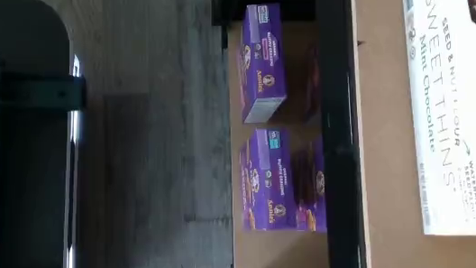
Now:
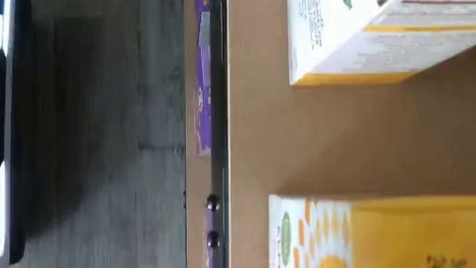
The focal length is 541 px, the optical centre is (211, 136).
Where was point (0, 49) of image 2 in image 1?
[71, 139]
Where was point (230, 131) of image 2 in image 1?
out of view
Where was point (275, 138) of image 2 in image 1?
out of view
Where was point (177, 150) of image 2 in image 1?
[221, 221]
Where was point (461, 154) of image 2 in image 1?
out of view
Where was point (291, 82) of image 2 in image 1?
[426, 233]
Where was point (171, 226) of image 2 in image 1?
out of view
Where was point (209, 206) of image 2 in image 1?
out of view
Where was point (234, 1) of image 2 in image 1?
[369, 157]
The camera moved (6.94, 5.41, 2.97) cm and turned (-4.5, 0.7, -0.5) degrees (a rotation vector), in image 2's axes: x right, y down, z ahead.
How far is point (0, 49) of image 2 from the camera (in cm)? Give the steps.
In image 1: (71, 139)
Lens distortion: small
With the camera's turn undone = (71, 139) rotated by (4.5, -0.7, 0.5) degrees = (64, 95)
Shift in x = 64 - 0 = 64 px
Pixels from centre = 64 - 211 = -147 px
Depth = (focal length · move right - pixels from centre · move ahead) / shift = (541 · 6.94 - (-147) · 2.97) / 64 = (3754.54 - (-436.59)) / 64 = 4191.13 / 64 = 65.5 cm
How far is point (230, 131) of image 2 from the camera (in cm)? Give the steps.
In image 1: out of view, so can't triangulate
Estimated depth ≈ 25.5 cm
